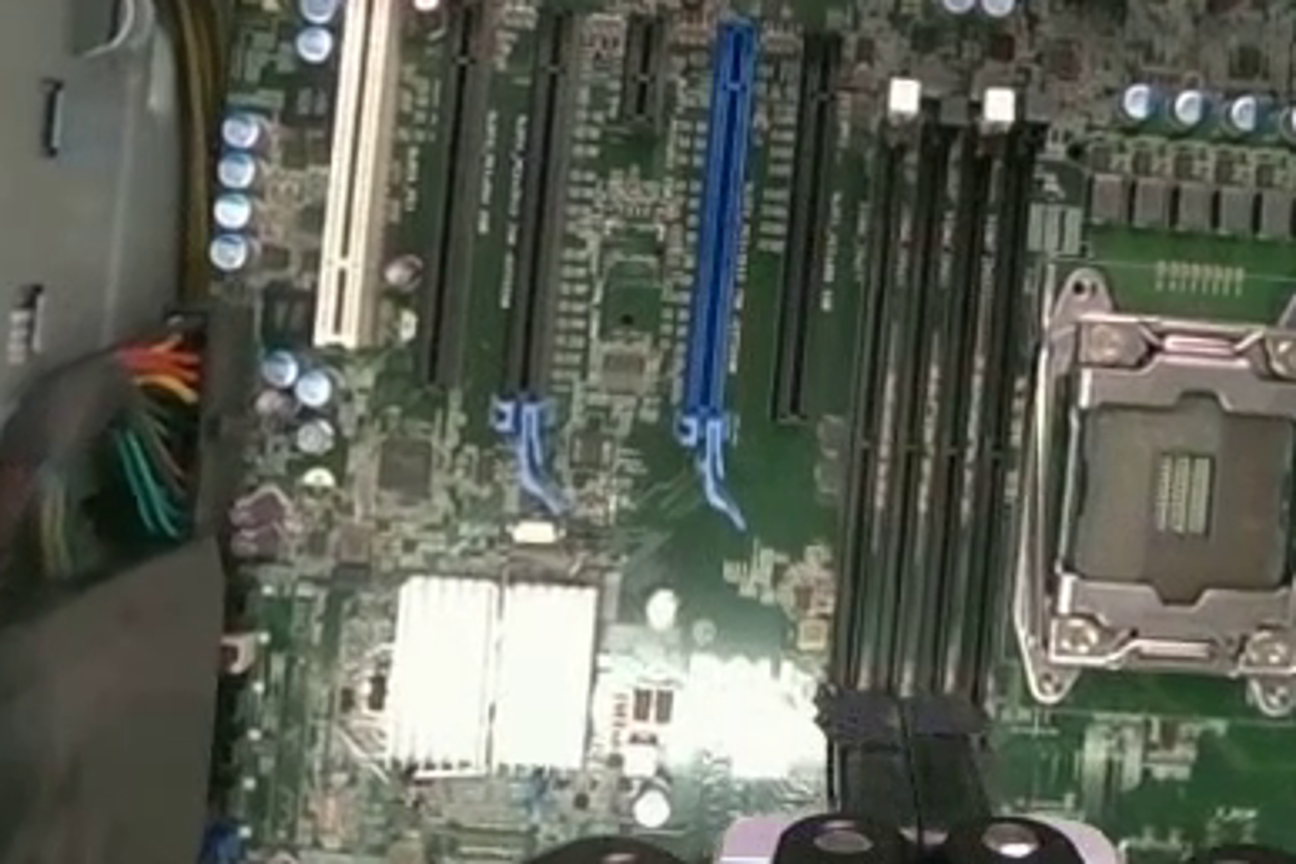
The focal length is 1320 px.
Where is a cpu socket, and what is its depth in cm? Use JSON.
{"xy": [1180, 497], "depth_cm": 31.4}
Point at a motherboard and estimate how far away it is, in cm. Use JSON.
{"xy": [792, 279], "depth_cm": 30.9}
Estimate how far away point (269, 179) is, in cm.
30.0
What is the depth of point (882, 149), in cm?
31.1
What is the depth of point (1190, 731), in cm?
31.6
